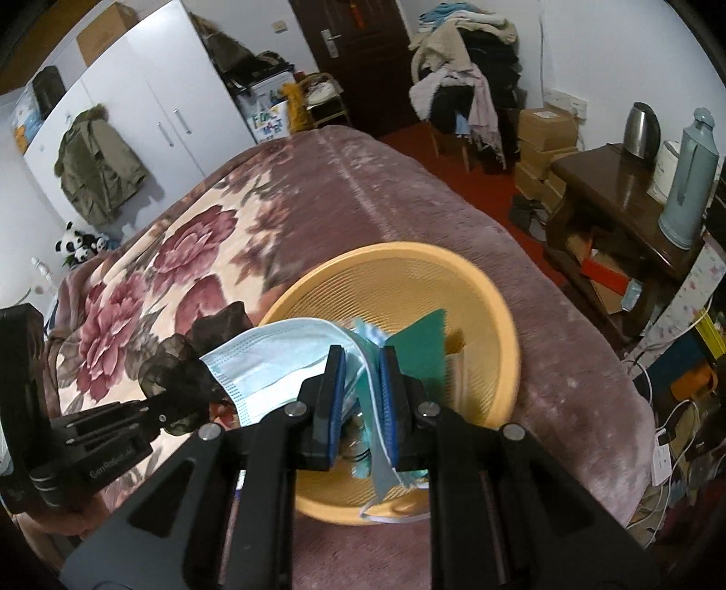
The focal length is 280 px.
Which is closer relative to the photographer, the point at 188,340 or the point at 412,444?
the point at 412,444

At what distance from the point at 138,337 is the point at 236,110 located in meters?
1.42

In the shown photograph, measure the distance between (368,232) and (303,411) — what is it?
0.43 meters

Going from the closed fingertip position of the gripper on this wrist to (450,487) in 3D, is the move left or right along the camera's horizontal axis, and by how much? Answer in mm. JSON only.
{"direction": "right", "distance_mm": 19}

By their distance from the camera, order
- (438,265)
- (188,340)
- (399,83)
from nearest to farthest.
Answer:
(188,340) < (438,265) < (399,83)

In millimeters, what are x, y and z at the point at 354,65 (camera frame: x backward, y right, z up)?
(-1694, -31, 1773)

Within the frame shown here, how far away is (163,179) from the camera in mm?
1382

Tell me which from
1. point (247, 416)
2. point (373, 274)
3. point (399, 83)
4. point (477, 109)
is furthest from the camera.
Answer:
point (399, 83)

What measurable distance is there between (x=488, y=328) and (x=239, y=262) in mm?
549

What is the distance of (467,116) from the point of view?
1130 millimetres

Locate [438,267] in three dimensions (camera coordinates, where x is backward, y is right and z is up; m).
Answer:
(-0.274, 0.081, 0.022)

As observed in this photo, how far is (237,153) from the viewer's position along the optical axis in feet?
4.94

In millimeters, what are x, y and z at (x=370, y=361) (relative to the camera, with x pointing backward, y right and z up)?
(-114, 5, -30)

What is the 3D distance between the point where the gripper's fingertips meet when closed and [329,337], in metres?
0.02

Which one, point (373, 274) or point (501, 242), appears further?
point (501, 242)

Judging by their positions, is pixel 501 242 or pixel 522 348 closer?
pixel 522 348

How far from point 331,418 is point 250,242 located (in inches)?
24.69

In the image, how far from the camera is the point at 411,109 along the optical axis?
2065 millimetres

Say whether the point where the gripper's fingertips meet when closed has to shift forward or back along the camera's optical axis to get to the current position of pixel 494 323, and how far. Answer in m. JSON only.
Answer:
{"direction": "forward", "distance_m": 0.074}

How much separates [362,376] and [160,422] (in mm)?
138

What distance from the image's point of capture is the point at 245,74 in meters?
1.25

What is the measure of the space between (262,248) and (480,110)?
3.876 feet

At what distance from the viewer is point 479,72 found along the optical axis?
0.90m

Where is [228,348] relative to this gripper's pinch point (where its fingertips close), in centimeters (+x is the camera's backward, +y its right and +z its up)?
(-1.3, -7.4, 0.3)

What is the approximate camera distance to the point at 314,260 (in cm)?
49.5

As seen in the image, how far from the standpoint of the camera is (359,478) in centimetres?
23.2

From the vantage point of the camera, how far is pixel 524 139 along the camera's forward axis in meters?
1.00
